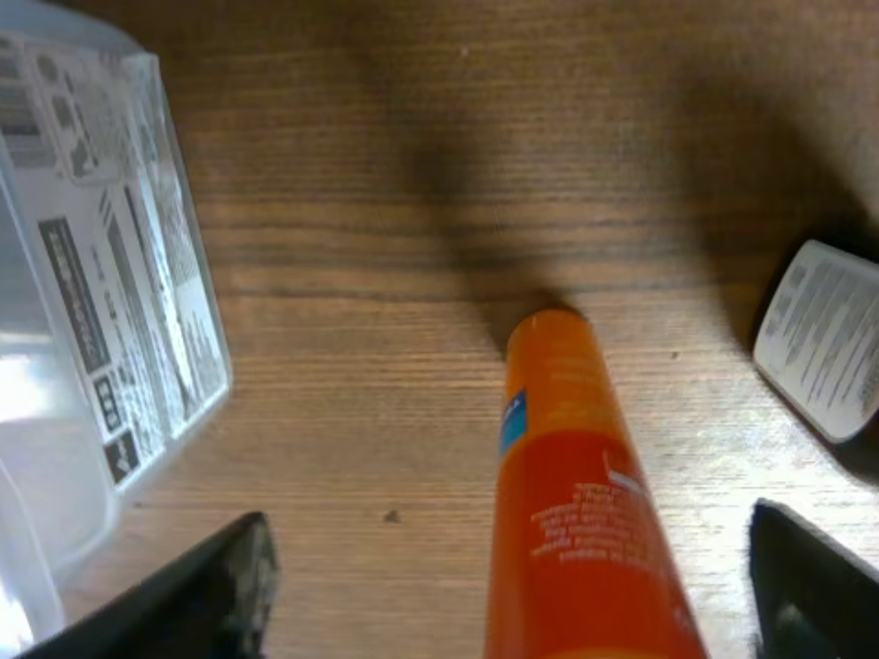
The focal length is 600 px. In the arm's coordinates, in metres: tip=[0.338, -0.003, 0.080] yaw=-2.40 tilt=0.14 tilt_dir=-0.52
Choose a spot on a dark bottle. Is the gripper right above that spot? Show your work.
Dark bottle: at (868, 357)
Spot straight below the gripper: (501, 354)
Gap right in the image ≈ 0.076 m
Gap up in the image ≈ 0.020 m
Image right, in the arm's axes = (cos(yaw), sin(yaw)) = (cos(-2.40), sin(-2.40)) = (-0.737, -0.675)
Image up, in the arm's axes = (-sin(yaw), cos(yaw)) = (0.675, -0.737)
Move = gap right × image right + gap up × image up = 0.076 × (-0.737, -0.675) + 0.020 × (0.675, -0.737) = (-0.043, -0.066) m
Goal = tip + move = (0.338, -0.003) + (-0.043, -0.066) = (0.295, -0.069) m
Distance to move = √((-0.043)² + (-0.066)²) = 0.079 m
Lined up (within 0.02 m)? 0.079 ≥ 0.02, so no
